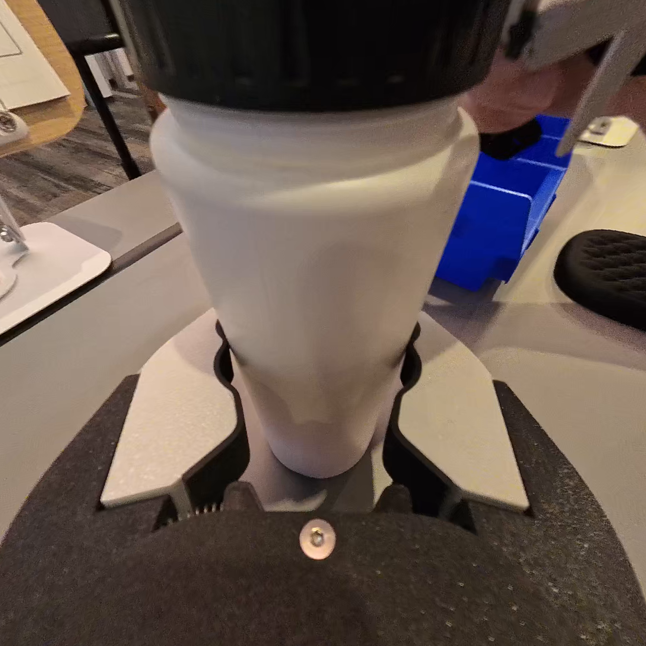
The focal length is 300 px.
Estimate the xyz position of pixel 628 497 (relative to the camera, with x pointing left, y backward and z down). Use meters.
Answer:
(-0.182, -0.178, 0.104)

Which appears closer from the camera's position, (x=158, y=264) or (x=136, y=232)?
(x=158, y=264)

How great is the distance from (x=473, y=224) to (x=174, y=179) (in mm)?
241

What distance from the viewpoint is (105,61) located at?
335.6 centimetres

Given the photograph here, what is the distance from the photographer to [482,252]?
253 mm

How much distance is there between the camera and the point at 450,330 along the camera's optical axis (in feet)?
0.856

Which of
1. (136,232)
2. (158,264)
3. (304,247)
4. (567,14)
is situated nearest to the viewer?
(567,14)

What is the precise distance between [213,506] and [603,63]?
0.125 meters

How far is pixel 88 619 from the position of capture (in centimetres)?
4.0

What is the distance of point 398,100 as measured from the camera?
0.142ft

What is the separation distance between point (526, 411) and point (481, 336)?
0.645 feet

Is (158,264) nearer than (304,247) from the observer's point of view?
No

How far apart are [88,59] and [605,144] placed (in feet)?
14.020

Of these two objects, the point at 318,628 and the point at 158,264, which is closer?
the point at 318,628

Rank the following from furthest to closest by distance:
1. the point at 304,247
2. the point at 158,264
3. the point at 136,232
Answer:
the point at 136,232 > the point at 158,264 > the point at 304,247

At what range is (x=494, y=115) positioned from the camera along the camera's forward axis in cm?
12.7

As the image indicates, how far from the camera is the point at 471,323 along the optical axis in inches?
10.48

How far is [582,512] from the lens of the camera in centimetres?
5.7

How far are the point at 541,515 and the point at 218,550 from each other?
5.9cm

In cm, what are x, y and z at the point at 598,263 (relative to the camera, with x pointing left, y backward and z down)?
(-26.0, -28.6, -5.6)

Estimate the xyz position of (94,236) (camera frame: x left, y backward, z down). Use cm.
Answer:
(27.5, -36.1, -10.3)

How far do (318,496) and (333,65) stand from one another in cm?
19.7

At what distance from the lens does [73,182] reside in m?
2.034
